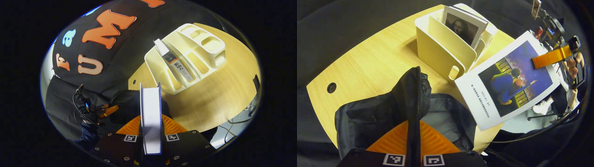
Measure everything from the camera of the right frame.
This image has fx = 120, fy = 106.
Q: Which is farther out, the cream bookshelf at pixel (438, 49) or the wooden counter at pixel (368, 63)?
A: The wooden counter.
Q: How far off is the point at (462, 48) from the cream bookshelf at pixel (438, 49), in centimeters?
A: 9.9cm.
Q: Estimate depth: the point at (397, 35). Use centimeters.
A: 52.5cm.
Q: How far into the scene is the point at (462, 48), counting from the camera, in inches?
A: 15.8in.
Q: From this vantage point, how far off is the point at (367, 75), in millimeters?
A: 398mm.
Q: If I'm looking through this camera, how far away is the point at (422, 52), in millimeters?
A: 433mm.
